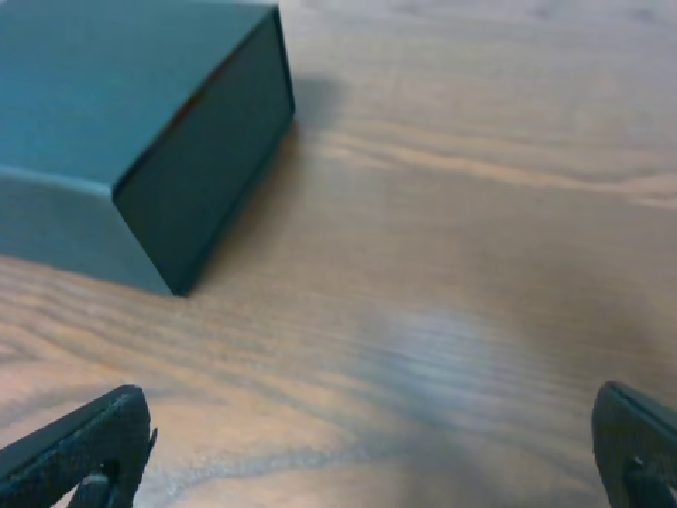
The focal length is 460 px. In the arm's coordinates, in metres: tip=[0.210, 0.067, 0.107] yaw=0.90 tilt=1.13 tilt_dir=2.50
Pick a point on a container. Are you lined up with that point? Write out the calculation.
Container: at (74, 119)
Spot straight below the gripper: below the image
Gap right in the image ≈ -0.144 m
Gap up in the image ≈ 0.157 m
Image right, in the arm's axes = (cos(yaw), sin(yaw)) = (cos(0.90), sin(0.90)) = (0.622, 0.783)
Image up, in the arm's axes = (-sin(yaw), cos(yaw)) = (-0.783, 0.622)
Move = gap right × image right + gap up × image up = -0.144 × (0.622, 0.783) + 0.157 × (-0.783, 0.622) = (-0.212, -0.015) m
Goal = tip + move = (0.210, 0.067) + (-0.212, -0.015) = (-0.002, 0.052) m
Distance to move = √((-0.212)² + (-0.015)²) = 0.213 m
Lined up (within 0.02 m)? 0.213 ≥ 0.02, so no
